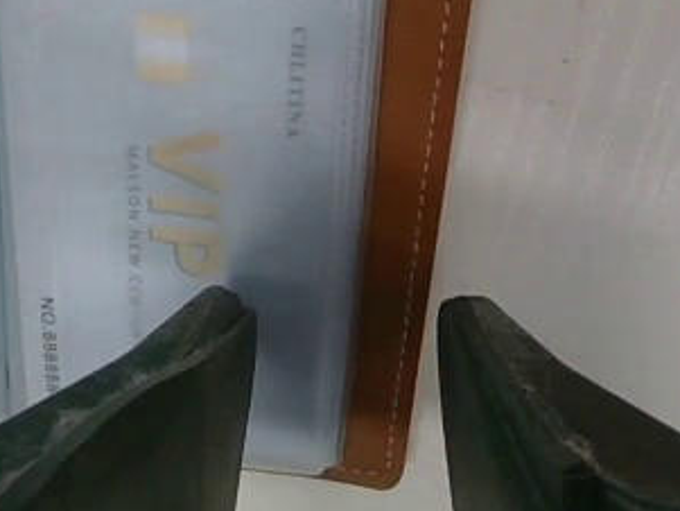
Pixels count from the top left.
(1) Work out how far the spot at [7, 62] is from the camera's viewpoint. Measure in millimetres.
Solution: 140 mm
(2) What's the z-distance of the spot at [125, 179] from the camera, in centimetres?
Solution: 14.8 cm
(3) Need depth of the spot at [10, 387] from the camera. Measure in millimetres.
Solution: 167 mm
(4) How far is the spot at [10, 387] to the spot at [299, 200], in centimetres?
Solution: 6.7 cm
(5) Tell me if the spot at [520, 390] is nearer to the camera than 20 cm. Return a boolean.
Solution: true
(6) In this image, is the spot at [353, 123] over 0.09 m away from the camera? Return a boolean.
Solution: true
